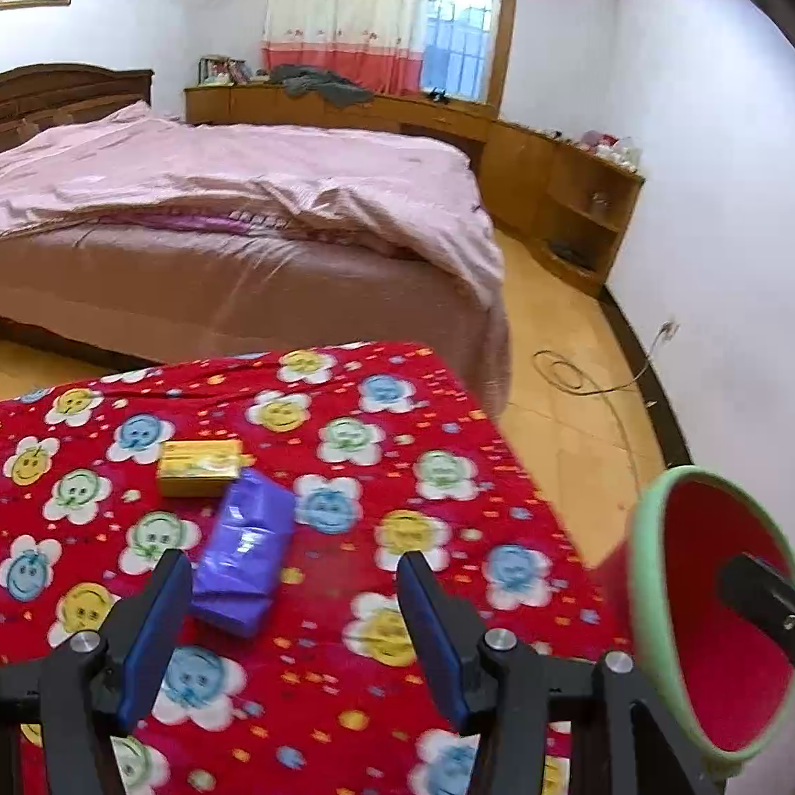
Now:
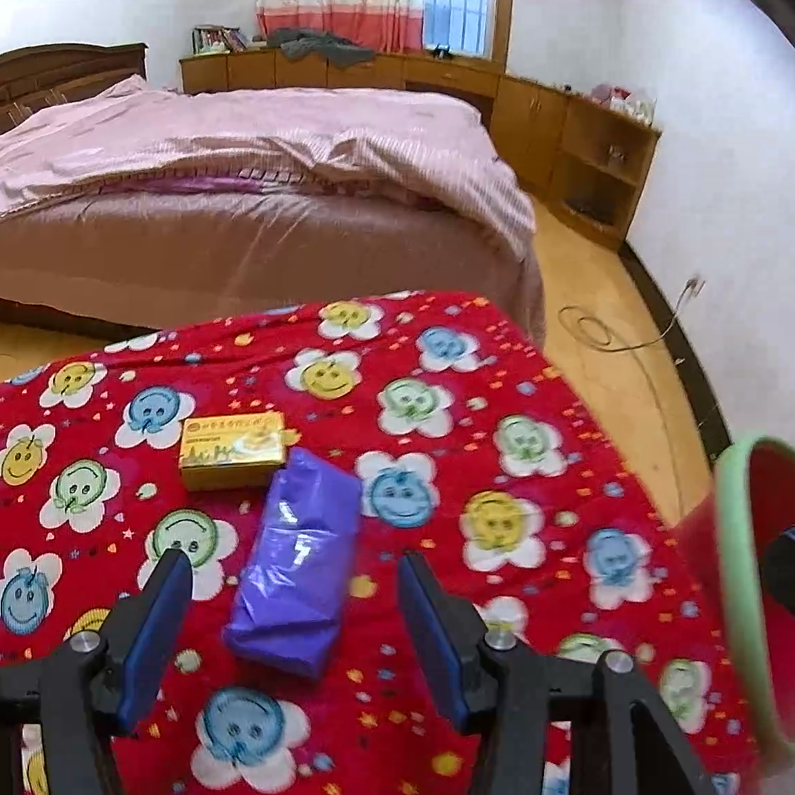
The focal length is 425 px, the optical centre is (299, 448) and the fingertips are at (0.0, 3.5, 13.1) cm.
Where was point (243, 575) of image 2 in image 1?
[201, 560]
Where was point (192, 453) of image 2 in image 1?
[168, 467]
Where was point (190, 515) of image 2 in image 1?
[164, 515]
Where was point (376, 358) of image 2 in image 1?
[324, 400]
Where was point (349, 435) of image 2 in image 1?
[293, 461]
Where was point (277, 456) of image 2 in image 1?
[233, 473]
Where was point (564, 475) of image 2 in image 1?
[474, 500]
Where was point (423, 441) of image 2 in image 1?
[353, 468]
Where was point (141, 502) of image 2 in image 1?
[127, 504]
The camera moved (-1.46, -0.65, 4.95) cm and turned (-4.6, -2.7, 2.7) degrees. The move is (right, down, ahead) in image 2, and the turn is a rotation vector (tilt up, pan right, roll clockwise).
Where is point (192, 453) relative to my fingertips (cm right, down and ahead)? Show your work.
Same point in image 1: (168, 467)
Lens distortion: too large to triangulate
Estimated depth: about 16.5 cm
Right of the camera = (x - centre x) * depth / focal length = (192 - 299) * 16.5 / 425 = -4.2 cm
Down from the camera = (y - centre y) * depth / focal length = (453 - 448) * 16.5 / 425 = 0.2 cm
Offset = (right, down, depth) - fingertips = (-4.2, 0.2, 16.5) - (0.0, 3.5, 13.1) = (-4.2, -3.3, 3.4) cm
Is that point where the fingertips would close? no
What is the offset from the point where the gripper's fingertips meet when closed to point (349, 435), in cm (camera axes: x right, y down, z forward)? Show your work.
Same point in image 1: (293, 461)
Lens distortion: small
Without the rotation = (293, 461) rotated by (4.6, 2.7, -2.7) degrees = (313, 427)
Disparity in x = 313 - 349 = -36 px
Pixels from centre = 313 - 299 = 14 px
Depth = (focal length * move right - pixels from centre * move ahead) / disparity = (425 * (-1.46) - 14 * 4.95) / (-36) = (-620.5 - 69.3) / (-36) = -689.8 / (-36) = 19.2 cm
Right of the camera = (x - centre x) * depth / focal length = (349 - 299) * 19.2 / 425 = 2.3 cm
Down from the camera = (y - centre y) * depth / focal length = (435 - 448) * 19.2 / 425 = -0.6 cm
Offset = (right, down, depth) - fingertips = (2.3, -0.6, 19.2) - (0.0, 3.5, 13.1) = (2.3, -4.1, 6.1) cm
Is that point where the fingertips would close? no
